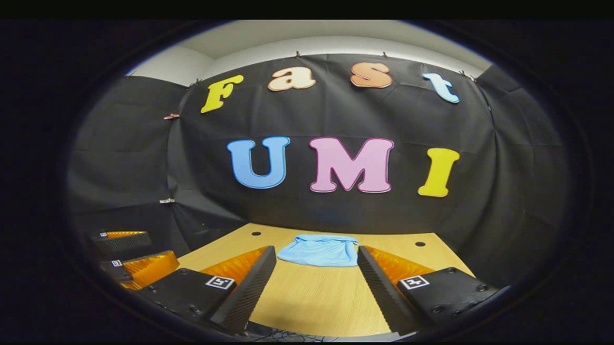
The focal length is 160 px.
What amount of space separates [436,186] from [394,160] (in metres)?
0.280

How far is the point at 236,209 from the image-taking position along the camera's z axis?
2.707 feet

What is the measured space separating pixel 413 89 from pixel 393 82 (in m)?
0.102

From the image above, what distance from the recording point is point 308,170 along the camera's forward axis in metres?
0.686

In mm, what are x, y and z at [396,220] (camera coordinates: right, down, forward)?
(441, 257, 660)

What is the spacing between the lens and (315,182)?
0.693 m

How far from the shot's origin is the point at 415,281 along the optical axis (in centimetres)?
5.2

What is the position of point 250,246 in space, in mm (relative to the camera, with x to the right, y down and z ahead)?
(-262, 363, 605)

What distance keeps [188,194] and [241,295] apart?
0.935 meters

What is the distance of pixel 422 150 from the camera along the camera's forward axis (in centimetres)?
54.6

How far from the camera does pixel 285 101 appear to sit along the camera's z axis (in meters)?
0.625

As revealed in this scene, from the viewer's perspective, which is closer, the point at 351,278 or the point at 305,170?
the point at 351,278

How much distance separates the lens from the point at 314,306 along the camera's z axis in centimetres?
25.3

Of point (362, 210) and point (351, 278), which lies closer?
point (351, 278)

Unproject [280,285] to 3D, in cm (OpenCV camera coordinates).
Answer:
(-8.5, 36.8, 34.3)

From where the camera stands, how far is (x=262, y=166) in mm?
725

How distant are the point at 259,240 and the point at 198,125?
76.3 centimetres

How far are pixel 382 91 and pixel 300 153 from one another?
0.480 m

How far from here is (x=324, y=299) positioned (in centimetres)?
27.8

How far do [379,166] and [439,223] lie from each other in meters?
0.543
